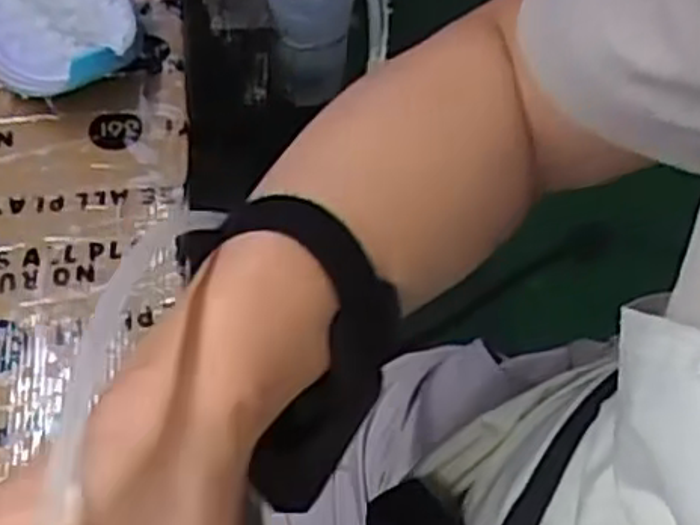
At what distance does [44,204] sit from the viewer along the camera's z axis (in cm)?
57.3

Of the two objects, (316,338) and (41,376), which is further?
(41,376)

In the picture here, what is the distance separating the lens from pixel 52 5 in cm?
66.1

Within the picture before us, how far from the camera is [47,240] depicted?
0.560m

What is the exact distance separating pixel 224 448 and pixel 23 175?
39.9 cm

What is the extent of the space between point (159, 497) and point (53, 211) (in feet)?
1.248

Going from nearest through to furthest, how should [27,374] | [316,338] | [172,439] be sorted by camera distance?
[172,439]
[316,338]
[27,374]

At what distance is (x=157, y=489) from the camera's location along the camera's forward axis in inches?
8.99

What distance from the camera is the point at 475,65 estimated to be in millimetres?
354

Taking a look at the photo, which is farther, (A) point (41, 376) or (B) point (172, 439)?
(A) point (41, 376)

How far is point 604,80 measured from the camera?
32.1 centimetres

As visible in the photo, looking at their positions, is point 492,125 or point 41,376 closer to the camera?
point 492,125

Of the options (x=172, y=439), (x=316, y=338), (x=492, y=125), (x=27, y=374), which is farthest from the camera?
(x=27, y=374)

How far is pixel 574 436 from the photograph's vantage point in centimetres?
40.4

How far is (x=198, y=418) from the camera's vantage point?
0.817 feet

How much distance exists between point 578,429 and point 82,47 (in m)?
0.413

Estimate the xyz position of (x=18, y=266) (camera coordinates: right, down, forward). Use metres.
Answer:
(-0.201, 0.002, 0.551)

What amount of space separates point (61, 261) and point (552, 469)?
317mm

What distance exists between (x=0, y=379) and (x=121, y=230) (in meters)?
0.116

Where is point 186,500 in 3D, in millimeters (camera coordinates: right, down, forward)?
(-42, 61, 233)

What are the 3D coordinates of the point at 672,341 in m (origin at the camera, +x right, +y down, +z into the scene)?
(0.089, 0.022, 0.269)

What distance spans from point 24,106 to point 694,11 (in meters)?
0.459

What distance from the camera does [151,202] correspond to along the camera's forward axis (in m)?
0.578
